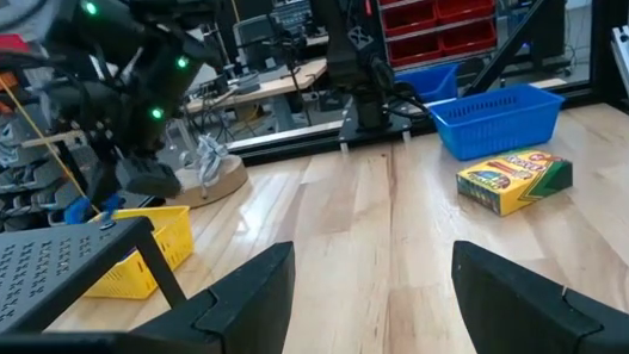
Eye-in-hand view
(1) which is deeper pixel (579, 244) or pixel (207, 106)
Tell me briefly.
Solution: Of pixel (579, 244) and pixel (207, 106), the one with the larger depth is pixel (207, 106).
(2) Find the distance between pixel (207, 106) and pixel (82, 44). Tell me briefly.
Solution: The distance of pixel (207, 106) from pixel (82, 44) is about 168 cm.
(3) Between pixel (90, 314) and pixel (189, 196), which is further from where the shot was taken? Tell me briefly.
Solution: Measured from the camera, the farther of pixel (189, 196) and pixel (90, 314) is pixel (189, 196).
